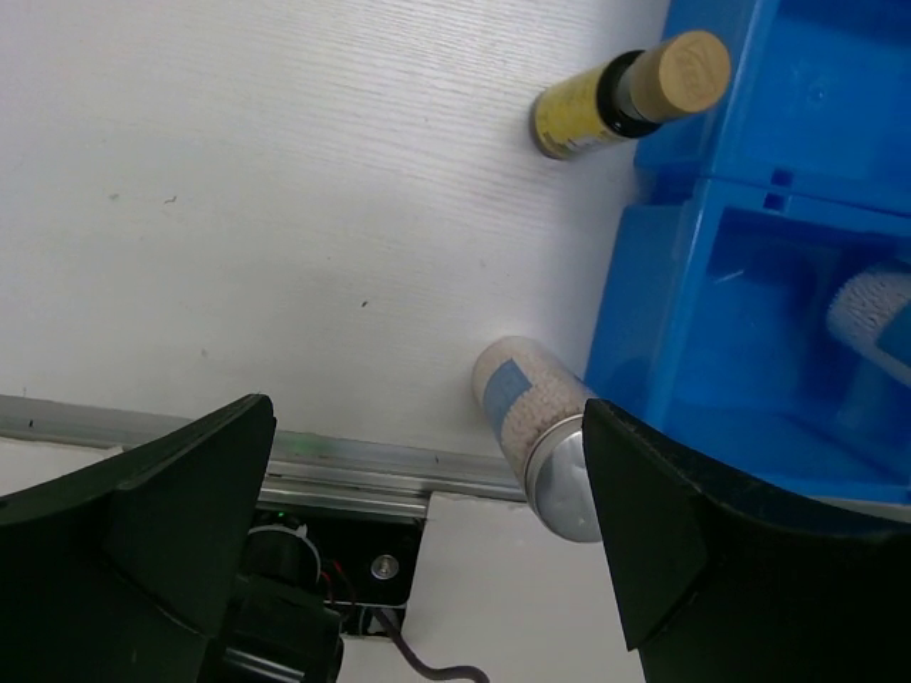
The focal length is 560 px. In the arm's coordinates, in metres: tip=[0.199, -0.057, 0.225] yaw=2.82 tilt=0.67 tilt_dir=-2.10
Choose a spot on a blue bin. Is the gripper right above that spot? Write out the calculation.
Blue bin: pixel (812, 121)
Going straight down, the gripper lands at: (385, 295)
Gap right in the picture ≈ 0.276 m
Gap up in the picture ≈ 0.110 m
Picture right, in the arm's axes = (cos(yaw), sin(yaw)) = (cos(2.82), sin(2.82)) = (-0.949, 0.316)
Picture up, in the arm's axes = (-sin(yaw), cos(yaw)) = (-0.316, -0.949)
Move = gap right · picture right + gap up · picture up = 0.276 · (-0.949, 0.316) + 0.110 · (-0.316, -0.949) = (-0.297, -0.017) m
Target = tip + move = (0.199, -0.057) + (-0.297, -0.017) = (-0.098, -0.074) m
Length of the move = √((-0.297)² + (-0.017)²) = 0.297 m
Lined up (within 0.02 m)? 0.297 ≥ 0.02, so no
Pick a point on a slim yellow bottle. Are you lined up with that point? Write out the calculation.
Slim yellow bottle: pixel (621, 100)
Going straight down, the gripper lands at: (385, 295)
Gap right in the picture ≈ 0.095 m
Gap up in the picture ≈ 0.098 m
Picture right, in the arm's axes = (cos(yaw), sin(yaw)) = (cos(2.82), sin(2.82)) = (-0.949, 0.316)
Picture up, in the arm's axes = (-sin(yaw), cos(yaw)) = (-0.316, -0.949)
Move = gap right · picture right + gap up · picture up = 0.095 · (-0.949, 0.316) + 0.098 · (-0.316, -0.949) = (-0.121, -0.063) m
Target = tip + move = (0.199, -0.057) + (-0.121, -0.063) = (0.078, -0.120) m
Length of the move = √((-0.121)² + (-0.063)²) = 0.136 m
Lined up (within 0.02 m)? 0.136 ≥ 0.02, so no
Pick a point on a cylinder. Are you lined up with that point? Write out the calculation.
Cylinder: pixel (530, 397)
Going straight down, the gripper lands at: (385, 295)
Gap right in the picture ≈ 0.065 m
Gap up in the picture ≈ -0.038 m
Picture right, in the arm's axes = (cos(yaw), sin(yaw)) = (cos(2.82), sin(2.82)) = (-0.949, 0.316)
Picture up, in the arm's axes = (-sin(yaw), cos(yaw)) = (-0.316, -0.949)
Move = gap right · picture right + gap up · picture up = 0.065 · (-0.949, 0.316) + (-0.038) · (-0.316, -0.949) = (-0.050, 0.057) m
Target = tip + move = (0.199, -0.057) + (-0.050, 0.057) = (0.149, 0.000) m
Length of the move = √((-0.050)² + 0.057²) = 0.076 m
Lined up (within 0.02 m)? 0.076 ≥ 0.02, so no
